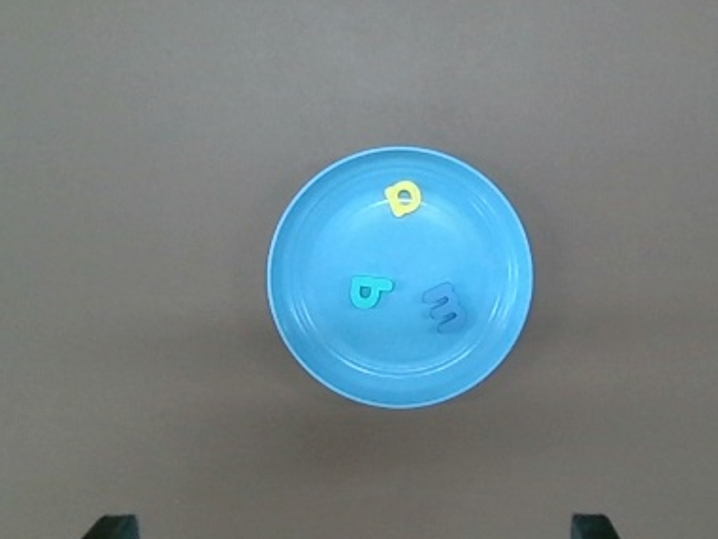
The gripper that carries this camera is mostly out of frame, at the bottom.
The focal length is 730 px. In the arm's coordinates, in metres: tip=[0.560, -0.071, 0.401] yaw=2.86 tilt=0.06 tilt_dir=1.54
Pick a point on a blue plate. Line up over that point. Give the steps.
Blue plate: at (400, 261)
Where the gripper would land: (382, 260)
Error right in the picture ≈ 0.014 m
Error up in the picture ≈ -0.001 m
Picture right, in the arm's axes = (cos(yaw), sin(yaw)) = (cos(2.86), sin(2.86)) = (-0.961, 0.278)
Picture up, in the arm's axes = (-sin(yaw), cos(yaw)) = (-0.278, -0.961)
Move = error right · picture right + error up · picture up = 0.014 · (-0.961, 0.278) + (-0.001) · (-0.278, -0.961) = (-0.013, 0.005) m
Goal = tip + move = (0.560, -0.071) + (-0.013, 0.005) = (0.547, -0.066) m
Distance to move = √((-0.013)² + 0.005²) = 0.014 m
Lined up before moving (within 0.02 m)? 0.014 < 0.02, so yes
